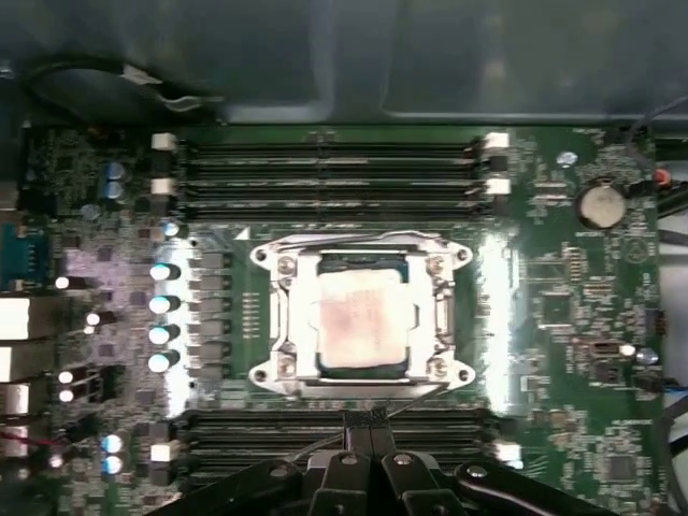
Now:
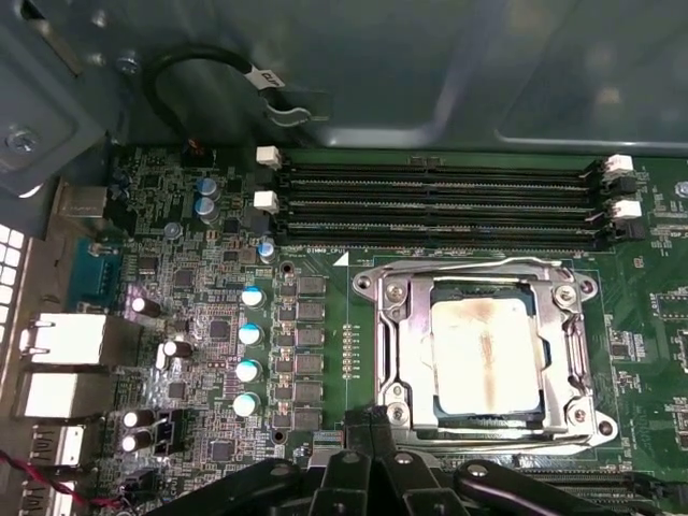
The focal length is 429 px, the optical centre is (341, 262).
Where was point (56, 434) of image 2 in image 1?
[5, 391]
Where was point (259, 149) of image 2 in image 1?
[154, 137]
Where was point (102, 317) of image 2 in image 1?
[26, 300]
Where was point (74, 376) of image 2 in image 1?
[9, 349]
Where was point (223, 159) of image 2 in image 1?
[132, 139]
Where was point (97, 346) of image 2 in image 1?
[25, 325]
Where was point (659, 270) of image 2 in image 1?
[531, 237]
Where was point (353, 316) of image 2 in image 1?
[252, 285]
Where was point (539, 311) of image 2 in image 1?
[412, 279]
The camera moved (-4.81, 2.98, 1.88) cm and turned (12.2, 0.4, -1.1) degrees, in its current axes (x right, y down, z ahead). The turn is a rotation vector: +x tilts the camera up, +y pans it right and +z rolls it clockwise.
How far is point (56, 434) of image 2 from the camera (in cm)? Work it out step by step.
In image 1: (5, 391)
Lens distortion: small
With the camera's turn undone = (5, 391) rotated by (-12.2, -0.4, 1.1) degrees = (-35, 493)
Shift in x = -35 - 56 = -91 px
Pixels from centre = -35 - 341 = -376 px
Depth = (focal length × move right - pixels from centre × move ahead) / shift = (429 × (-4.81) - (-376) × 1.88) / (-91) = (-2063.49 - (-706.88)) / (-91) = -1356.61 / (-91) = 14.9 cm
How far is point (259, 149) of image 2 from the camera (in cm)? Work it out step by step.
In image 1: (154, 137)
Lens distortion: small
With the camera's turn undone = (154, 137) rotated by (-12.2, -0.4, 1.1) degrees = (159, 228)
Shift in x = 159 - 259 = -100 px
Pixels from centre = 159 - 341 = -182 px
Depth = (focal length × move right - pixels from centre × move ahead) / shift = (429 × (-4.81) - (-182) × 1.88) / (-100) = (-2063.49 - (-342.16)) / (-100) = -1721.33 / (-100) = 17.2 cm
